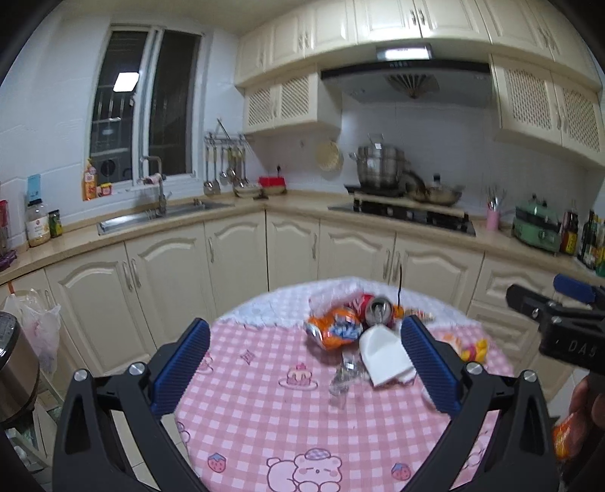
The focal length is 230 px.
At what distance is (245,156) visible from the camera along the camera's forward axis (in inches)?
72.49

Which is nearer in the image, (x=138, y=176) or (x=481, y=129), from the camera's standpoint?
(x=481, y=129)

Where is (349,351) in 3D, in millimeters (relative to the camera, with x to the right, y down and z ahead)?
(70, 156, 341)

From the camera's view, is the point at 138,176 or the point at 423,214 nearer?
the point at 423,214

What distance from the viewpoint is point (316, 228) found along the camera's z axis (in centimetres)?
122.6

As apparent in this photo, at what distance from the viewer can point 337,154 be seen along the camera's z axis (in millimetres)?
1587

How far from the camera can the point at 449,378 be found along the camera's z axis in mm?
64

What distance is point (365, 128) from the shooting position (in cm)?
143.3

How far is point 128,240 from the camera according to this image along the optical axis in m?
0.799

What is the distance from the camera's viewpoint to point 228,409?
9.52 inches

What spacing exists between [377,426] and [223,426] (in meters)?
0.189

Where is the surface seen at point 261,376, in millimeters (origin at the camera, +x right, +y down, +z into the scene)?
(-63, 181, 304)

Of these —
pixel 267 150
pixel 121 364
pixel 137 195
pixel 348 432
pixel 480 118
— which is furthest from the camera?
pixel 267 150

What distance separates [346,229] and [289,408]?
3.082ft

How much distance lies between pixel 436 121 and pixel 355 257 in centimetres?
103.0

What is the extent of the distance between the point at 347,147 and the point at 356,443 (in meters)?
1.700

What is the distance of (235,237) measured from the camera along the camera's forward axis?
1.281 metres

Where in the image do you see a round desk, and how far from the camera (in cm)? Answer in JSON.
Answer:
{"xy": [265, 416], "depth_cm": 23.8}
